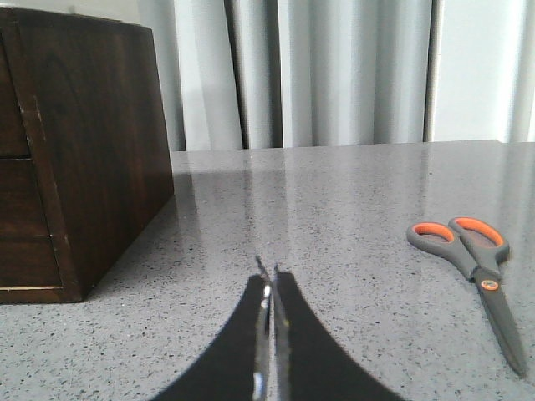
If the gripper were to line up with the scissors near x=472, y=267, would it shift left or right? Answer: right
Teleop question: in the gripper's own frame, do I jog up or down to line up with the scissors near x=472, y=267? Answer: down
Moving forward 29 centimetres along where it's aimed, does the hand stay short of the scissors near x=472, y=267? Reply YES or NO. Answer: NO
